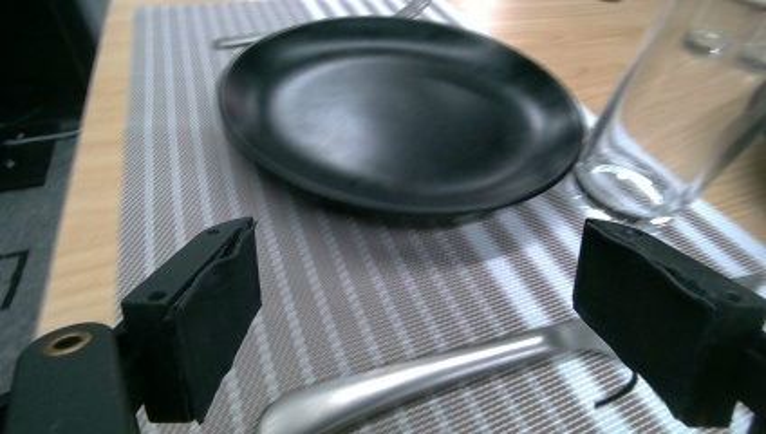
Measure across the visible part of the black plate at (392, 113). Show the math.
Actual size ≈ 19.8 cm
Edge pixels: (218, 93), (581, 138)
Apparent size = √((581 - 218)² + (138 - 93)²) = 366 px
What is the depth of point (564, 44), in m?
0.371
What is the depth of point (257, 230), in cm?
18.4
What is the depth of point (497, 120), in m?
0.251
